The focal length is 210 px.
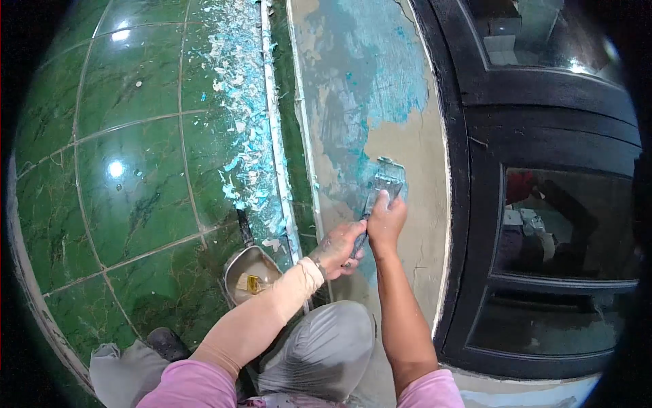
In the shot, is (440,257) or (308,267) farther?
(440,257)

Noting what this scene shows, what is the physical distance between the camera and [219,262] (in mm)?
499

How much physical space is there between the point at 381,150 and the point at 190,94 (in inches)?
19.32

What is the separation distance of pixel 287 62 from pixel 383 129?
14.83 inches

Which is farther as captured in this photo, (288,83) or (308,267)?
(288,83)

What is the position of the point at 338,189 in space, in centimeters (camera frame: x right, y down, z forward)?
(2.7, -4.2, 52.5)

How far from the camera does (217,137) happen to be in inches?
18.47

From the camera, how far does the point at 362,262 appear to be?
1.779 feet

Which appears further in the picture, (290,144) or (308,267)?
(290,144)

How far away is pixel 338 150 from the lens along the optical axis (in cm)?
49.0

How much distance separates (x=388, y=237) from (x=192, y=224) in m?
0.454

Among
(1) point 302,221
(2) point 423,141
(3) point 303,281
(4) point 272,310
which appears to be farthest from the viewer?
(1) point 302,221

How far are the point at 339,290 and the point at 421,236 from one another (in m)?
0.356

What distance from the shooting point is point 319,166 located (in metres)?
0.551

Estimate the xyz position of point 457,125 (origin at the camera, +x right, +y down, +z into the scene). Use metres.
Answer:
(0.233, -0.146, 0.303)

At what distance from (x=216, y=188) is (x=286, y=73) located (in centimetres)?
39.0

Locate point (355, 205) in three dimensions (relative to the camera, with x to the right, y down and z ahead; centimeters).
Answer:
(6.7, -0.3, 50.4)

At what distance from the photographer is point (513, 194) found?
6.269 feet

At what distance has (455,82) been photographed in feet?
0.899

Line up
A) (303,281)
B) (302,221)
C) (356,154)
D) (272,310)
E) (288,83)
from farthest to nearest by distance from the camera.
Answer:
(302,221) → (288,83) → (356,154) → (303,281) → (272,310)

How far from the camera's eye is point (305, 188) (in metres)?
0.606

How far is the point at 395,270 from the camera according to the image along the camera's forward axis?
0.340 m

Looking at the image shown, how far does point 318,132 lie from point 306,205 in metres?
0.219
